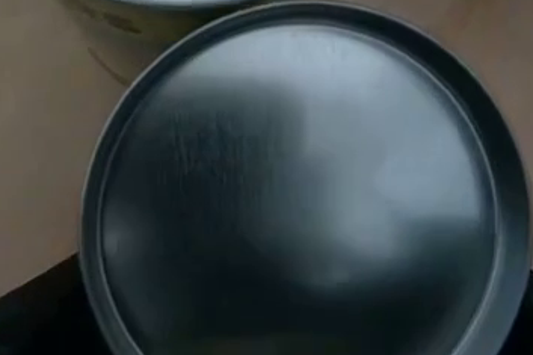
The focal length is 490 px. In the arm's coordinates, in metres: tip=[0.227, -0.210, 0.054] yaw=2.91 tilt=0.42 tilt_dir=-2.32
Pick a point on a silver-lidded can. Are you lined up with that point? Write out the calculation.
Silver-lidded can: at (308, 219)
Spot straight below the gripper: (288, 257)
Offset right in the picture ≈ -0.008 m (measured in the arm's xy plane; from this camera angle, the point appears right of the landing spot)
Offset up in the picture ≈ 0.012 m
Picture right, in the arm's axes = (cos(yaw), sin(yaw)) = (cos(2.91), sin(2.91)) = (-0.973, 0.230)
Picture up, in the arm's axes = (-sin(yaw), cos(yaw)) = (-0.230, -0.973)
Move = offset right × picture right + offset up × picture up = -0.008 × (-0.973, 0.230) + 0.012 × (-0.230, -0.973) = (0.005, -0.014) m
Target = tip + move = (0.227, -0.210) + (0.005, -0.014) = (0.232, -0.224) m
Length of the move = √(0.005² + (-0.014)²) = 0.015 m
Lined up (within 0.02 m)? 0.015 < 0.02, so yes
